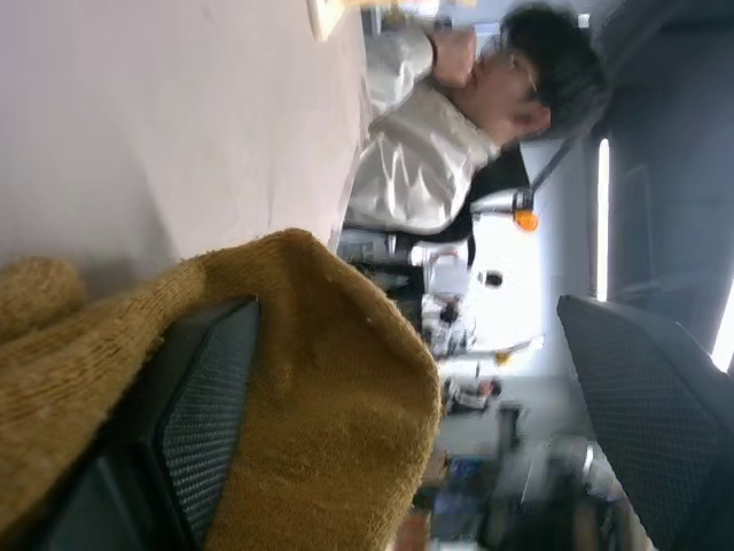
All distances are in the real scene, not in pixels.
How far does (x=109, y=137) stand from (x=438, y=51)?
85.0cm

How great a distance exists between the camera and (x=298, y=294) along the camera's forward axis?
4.34 inches

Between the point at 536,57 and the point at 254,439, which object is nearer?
the point at 254,439

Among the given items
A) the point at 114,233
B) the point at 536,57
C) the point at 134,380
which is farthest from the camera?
the point at 536,57

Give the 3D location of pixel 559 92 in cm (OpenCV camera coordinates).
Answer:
(35.9, -34.8, 84.8)

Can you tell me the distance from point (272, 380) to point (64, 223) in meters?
0.062

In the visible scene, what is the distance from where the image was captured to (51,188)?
7.3 cm

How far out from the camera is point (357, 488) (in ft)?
0.306

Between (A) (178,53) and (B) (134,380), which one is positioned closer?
(B) (134,380)

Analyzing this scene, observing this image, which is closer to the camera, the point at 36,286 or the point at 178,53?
the point at 36,286

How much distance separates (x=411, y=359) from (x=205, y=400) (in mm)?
51

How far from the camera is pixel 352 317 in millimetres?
109

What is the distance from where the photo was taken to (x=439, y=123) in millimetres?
872

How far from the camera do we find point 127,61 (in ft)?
0.313

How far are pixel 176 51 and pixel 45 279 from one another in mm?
74

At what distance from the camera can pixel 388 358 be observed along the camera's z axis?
0.354ft

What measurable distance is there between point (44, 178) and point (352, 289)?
0.062 m

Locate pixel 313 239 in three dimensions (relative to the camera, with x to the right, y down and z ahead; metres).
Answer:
(-0.013, -0.009, 0.107)

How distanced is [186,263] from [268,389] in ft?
0.136

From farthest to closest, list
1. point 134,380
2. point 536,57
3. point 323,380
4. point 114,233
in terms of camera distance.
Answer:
point 536,57, point 323,380, point 114,233, point 134,380

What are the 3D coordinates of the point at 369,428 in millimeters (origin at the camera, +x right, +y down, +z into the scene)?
(0, 34, 101)

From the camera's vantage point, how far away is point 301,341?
113mm

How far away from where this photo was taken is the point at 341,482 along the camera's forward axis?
0.309 feet
